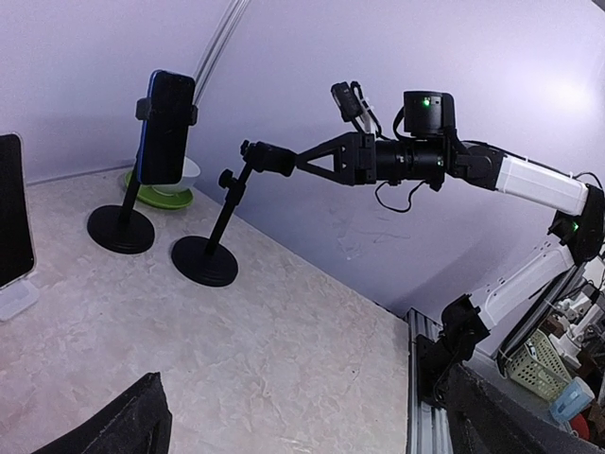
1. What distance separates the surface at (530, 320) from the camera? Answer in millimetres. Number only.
675
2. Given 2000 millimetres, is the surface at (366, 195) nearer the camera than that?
yes
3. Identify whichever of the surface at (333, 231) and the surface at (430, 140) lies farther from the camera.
surface at (333, 231)
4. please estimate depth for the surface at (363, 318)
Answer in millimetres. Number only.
629
